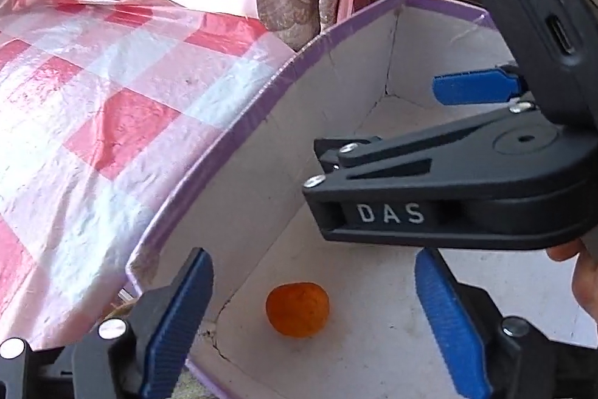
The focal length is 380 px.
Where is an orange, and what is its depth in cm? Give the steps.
Location: (297, 309)
Opposite edges: (264, 310), (330, 310)
Span in pixels = 330 − 264 = 66 px
Physical span ≈ 3.9 cm
Depth = focal length × physical span / span in pixels = 380 × 3.9 / 66 = 22.5 cm
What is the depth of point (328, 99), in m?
0.274
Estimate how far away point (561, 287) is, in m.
0.234
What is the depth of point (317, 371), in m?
0.206
